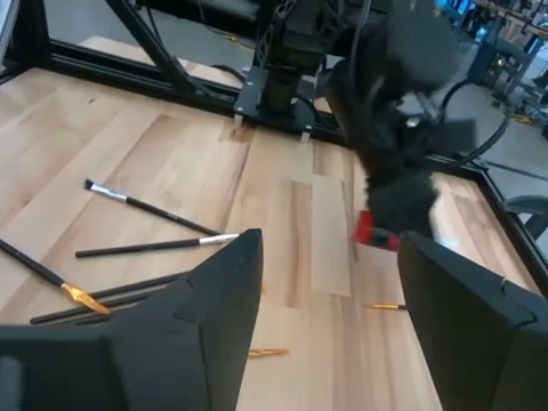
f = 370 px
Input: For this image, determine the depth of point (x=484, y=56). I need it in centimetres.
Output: 438.5 cm.
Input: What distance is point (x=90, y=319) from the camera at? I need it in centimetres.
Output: 28.3 cm.
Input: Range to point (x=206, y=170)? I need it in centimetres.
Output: 46.1 cm.
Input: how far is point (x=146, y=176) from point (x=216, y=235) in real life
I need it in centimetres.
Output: 11.7 cm.
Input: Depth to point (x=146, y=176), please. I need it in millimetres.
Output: 428 mm.
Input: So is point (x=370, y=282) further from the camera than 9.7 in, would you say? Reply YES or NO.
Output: YES.
